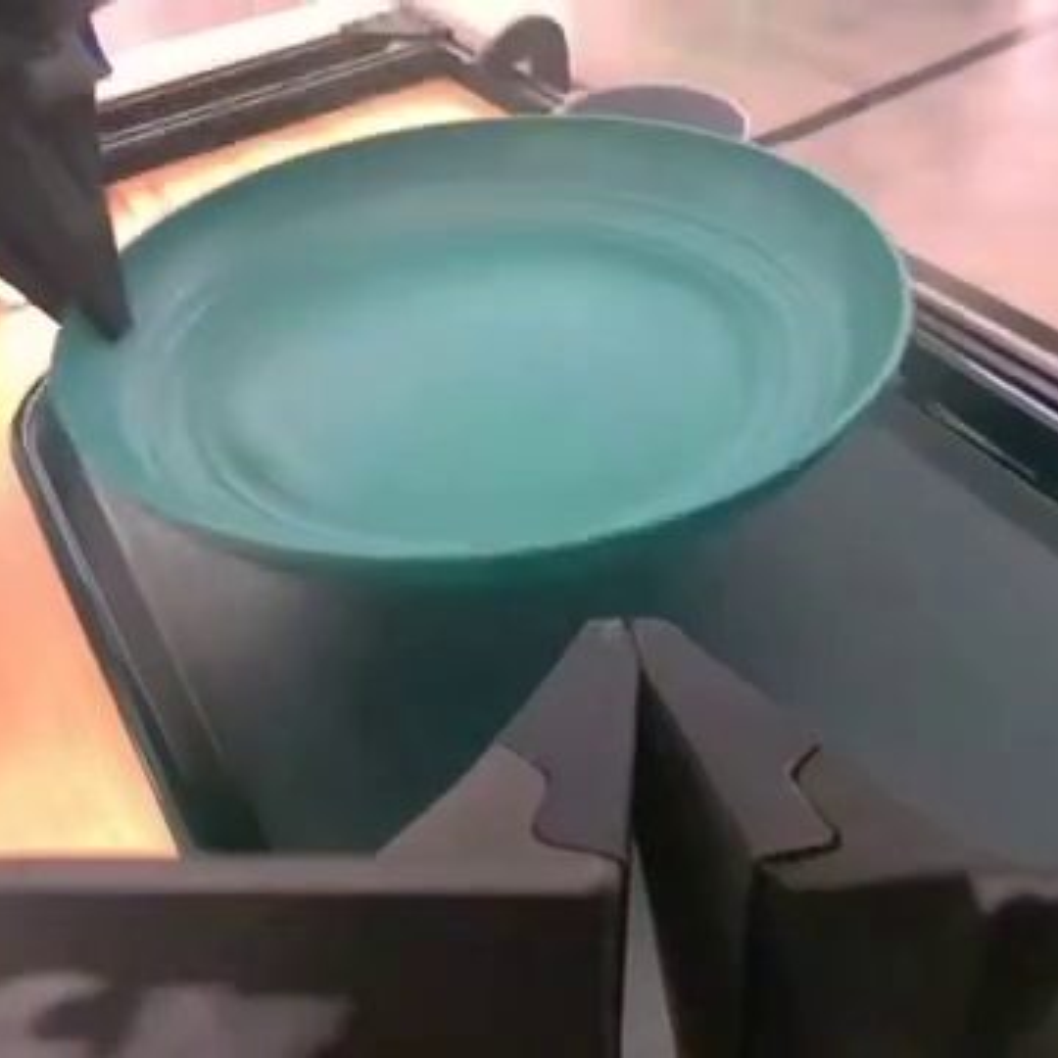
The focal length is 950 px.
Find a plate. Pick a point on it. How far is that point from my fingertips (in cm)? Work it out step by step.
Where the fingertips would meet: pixel (630, 688), depth: about 10.9 cm
Plate: pixel (483, 324), depth: about 33.7 cm
Ahead = object depth - fingertip depth = 33.7 - 10.9 = 22.8 cm
Right of the fingertips: about -3.0 cm
Down from the fingertips: about -9.0 cm
Distance = sqrt(ahead^2 + right^2 + down^2) = sqrt(22.8^2 + (-3.0)^2 + (-9.0)^2) = 24.7 cm
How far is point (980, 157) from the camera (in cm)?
248.9
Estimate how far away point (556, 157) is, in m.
0.353
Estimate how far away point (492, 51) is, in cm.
62.9
